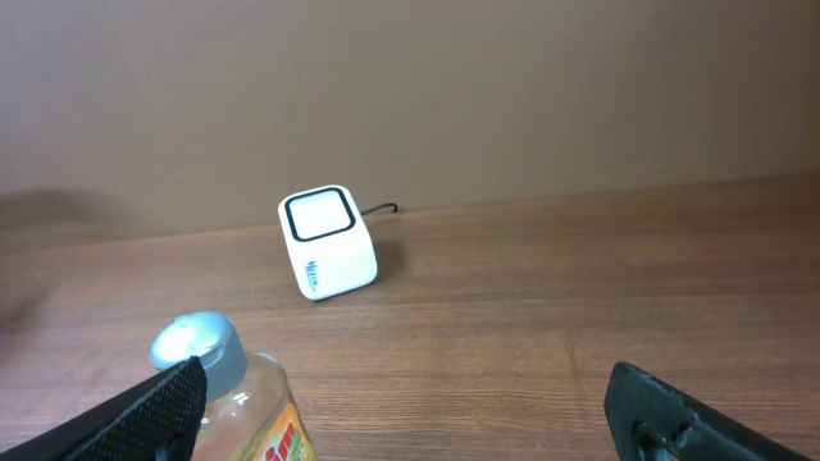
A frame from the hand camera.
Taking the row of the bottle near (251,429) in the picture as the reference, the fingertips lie above it.
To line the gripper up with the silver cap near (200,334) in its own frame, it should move 8.0cm to the left and 3.2cm down.
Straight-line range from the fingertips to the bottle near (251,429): 10.8cm.
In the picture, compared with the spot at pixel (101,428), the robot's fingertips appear higher.
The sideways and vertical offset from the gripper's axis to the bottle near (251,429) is 6.3cm to the left and 7.4cm down.
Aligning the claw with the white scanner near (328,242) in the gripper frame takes 8.6cm to the left and 12.9cm down.
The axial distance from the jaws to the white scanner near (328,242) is 33.2cm.
